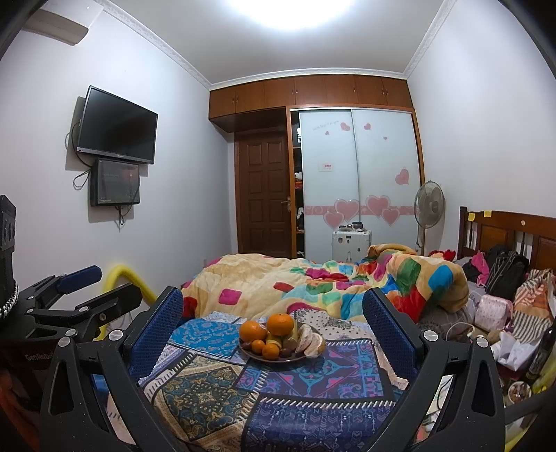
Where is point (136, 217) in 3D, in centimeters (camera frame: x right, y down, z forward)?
(-101.3, -10.0, 138.9)

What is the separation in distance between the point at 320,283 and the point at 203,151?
2.10 metres

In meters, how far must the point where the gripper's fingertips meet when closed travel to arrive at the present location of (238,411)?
0.29

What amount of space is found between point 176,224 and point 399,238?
7.620ft

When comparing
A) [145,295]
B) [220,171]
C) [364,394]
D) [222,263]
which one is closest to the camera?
[364,394]

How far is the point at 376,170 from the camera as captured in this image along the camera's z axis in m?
2.08

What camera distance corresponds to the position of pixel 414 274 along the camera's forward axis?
696mm

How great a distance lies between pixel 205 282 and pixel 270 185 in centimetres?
221.7

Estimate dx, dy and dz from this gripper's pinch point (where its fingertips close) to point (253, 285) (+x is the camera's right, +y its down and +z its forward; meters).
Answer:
(-0.081, 0.206, 0.798)

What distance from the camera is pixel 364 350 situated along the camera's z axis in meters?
0.40

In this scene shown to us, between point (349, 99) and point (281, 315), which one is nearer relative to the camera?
point (281, 315)

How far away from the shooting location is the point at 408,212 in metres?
2.02

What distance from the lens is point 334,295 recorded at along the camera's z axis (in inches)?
31.66

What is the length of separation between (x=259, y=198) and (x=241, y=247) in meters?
0.77

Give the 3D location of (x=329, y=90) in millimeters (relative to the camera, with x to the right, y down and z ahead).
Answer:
(679, -1629, 2059)

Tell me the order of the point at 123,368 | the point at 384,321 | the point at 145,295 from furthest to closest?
the point at 145,295
the point at 384,321
the point at 123,368

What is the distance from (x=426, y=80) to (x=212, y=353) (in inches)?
105.15

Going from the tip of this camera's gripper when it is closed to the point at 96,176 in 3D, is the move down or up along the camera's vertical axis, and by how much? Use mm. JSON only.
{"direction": "up", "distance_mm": 359}

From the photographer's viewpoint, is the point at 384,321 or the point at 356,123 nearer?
the point at 384,321

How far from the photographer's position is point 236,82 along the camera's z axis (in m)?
2.26

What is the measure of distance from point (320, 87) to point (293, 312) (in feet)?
8.04

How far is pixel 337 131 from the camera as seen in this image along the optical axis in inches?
84.54

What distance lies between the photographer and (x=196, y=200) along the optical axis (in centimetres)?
225.5

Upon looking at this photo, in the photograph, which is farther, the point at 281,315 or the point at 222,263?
the point at 222,263

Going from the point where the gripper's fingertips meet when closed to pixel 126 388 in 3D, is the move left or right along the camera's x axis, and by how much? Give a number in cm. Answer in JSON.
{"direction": "left", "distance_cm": 4.7}

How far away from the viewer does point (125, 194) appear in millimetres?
1192

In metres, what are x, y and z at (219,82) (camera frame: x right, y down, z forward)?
(-0.685, -1.958, 2.295)
